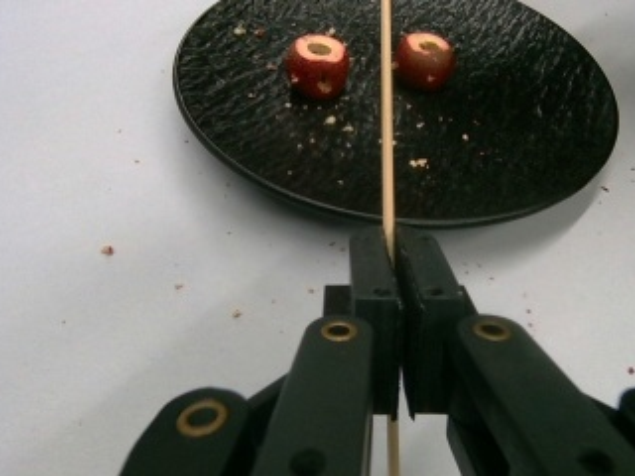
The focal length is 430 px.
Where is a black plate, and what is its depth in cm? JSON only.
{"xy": [514, 133], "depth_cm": 19.7}
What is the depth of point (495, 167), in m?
0.18
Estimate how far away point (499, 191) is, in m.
0.17
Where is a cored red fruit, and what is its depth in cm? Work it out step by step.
Pixel: (318, 54)
Opposite edges: (317, 34), (317, 98)
Span in pixels = 98 - 34 = 64 px
Actual span ≈ 3.1 cm
Distance = focal length * actual span / span in pixels = 430 * 3.1 / 64 = 20.8 cm
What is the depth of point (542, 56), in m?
0.23
